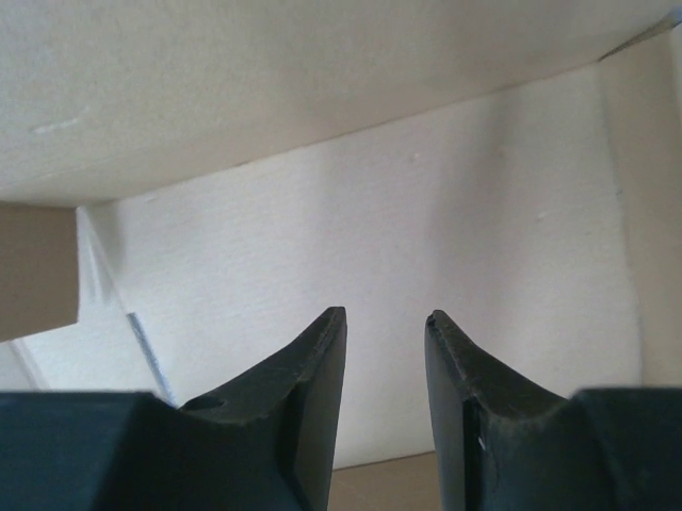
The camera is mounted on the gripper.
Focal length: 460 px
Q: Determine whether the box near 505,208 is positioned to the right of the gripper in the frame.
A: Yes
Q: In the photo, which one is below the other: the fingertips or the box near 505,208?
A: The fingertips
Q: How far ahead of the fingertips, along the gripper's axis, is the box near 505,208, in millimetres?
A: Around 80 mm
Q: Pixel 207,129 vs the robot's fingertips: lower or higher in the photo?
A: Higher
